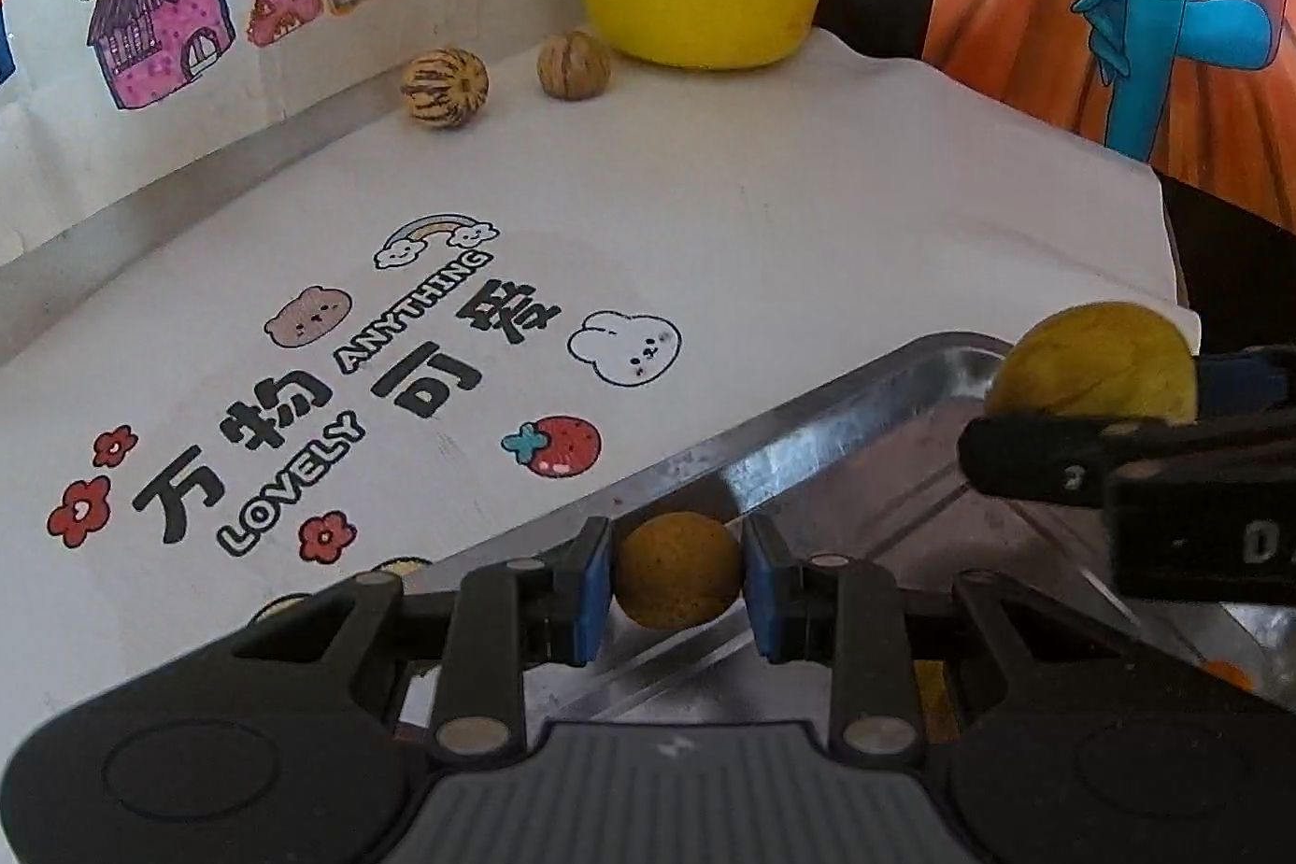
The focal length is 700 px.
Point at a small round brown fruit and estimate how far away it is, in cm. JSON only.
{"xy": [677, 576], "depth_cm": 13.4}
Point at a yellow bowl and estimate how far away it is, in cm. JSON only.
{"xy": [698, 7], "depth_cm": 40.6}
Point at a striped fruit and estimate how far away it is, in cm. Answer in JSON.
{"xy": [444, 87], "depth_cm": 35.8}
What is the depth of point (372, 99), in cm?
38.2
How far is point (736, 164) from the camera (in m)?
0.37
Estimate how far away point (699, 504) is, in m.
0.20
